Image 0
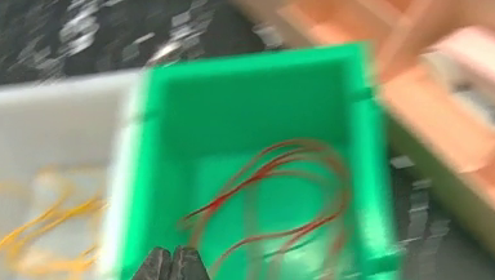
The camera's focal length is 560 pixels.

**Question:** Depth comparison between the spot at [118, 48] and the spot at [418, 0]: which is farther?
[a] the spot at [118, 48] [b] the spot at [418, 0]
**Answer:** a

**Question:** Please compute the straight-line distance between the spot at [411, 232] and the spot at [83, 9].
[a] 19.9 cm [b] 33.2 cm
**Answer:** b

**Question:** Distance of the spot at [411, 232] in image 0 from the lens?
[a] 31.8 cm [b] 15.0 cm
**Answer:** a

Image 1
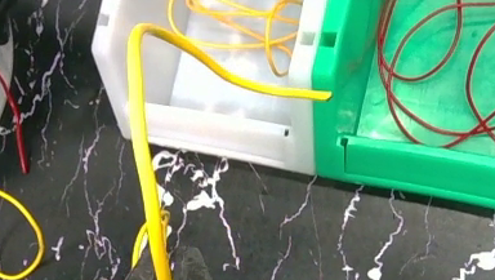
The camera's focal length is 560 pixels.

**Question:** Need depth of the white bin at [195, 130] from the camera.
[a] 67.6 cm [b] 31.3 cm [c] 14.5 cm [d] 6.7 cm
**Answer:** b

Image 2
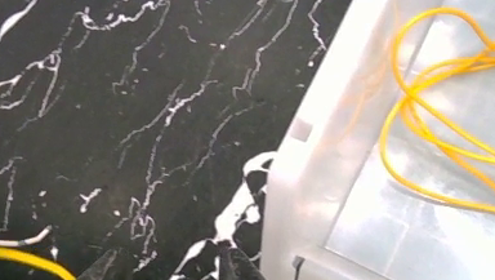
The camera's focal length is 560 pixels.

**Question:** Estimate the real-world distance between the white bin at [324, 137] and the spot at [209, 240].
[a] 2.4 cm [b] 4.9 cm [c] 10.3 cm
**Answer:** c

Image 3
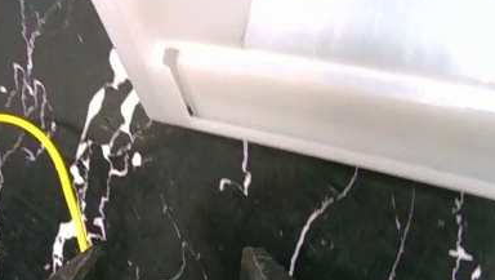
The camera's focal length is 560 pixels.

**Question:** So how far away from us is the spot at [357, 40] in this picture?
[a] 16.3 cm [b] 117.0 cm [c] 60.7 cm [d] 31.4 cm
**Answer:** a

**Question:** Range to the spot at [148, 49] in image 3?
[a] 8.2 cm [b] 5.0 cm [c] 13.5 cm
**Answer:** c

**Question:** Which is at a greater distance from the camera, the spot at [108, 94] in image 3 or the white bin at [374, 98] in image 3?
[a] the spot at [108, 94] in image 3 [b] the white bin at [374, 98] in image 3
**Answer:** a

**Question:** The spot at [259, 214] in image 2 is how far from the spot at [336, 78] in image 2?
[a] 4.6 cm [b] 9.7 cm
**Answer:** b

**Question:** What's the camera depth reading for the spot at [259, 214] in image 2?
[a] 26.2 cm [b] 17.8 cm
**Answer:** a

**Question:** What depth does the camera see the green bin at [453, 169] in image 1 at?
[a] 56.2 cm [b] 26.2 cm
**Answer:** b

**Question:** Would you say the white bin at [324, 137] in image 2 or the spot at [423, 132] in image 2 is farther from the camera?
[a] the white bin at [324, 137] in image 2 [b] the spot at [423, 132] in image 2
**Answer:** b

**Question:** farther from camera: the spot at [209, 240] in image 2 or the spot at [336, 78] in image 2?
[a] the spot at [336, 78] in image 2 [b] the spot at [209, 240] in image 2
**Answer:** b

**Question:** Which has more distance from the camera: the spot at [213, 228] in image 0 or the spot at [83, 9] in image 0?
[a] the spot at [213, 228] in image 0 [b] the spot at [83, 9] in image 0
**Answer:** b

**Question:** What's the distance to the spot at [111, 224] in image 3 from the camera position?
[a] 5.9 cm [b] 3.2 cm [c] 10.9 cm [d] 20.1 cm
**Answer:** d

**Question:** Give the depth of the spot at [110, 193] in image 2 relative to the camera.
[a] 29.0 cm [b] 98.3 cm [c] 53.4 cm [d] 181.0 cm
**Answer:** a

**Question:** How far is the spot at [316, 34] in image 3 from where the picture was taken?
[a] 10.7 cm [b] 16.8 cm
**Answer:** b

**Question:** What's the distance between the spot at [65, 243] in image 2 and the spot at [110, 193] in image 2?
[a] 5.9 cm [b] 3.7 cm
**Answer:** b

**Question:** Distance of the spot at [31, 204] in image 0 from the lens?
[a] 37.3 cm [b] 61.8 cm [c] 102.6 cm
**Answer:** a

